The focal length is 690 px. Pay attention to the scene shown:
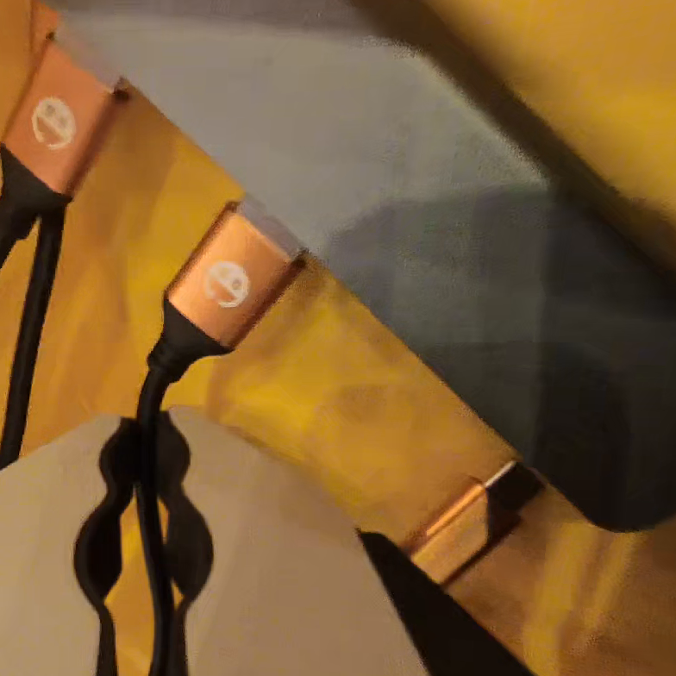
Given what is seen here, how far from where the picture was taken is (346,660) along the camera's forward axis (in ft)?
0.243

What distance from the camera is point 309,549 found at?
90 millimetres

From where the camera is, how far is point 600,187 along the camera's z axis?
0.102 m

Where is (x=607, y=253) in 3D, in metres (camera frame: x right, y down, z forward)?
(0.030, -0.009, 0.097)

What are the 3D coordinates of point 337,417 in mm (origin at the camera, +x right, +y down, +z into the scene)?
(-1, 17, 148)

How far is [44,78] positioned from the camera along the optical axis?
102 mm

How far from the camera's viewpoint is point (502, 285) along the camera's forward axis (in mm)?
100

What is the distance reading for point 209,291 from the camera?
0.354 ft

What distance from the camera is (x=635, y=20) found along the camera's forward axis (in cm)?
9.5

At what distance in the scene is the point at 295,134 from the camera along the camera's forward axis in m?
0.097

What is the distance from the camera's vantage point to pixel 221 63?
95 millimetres
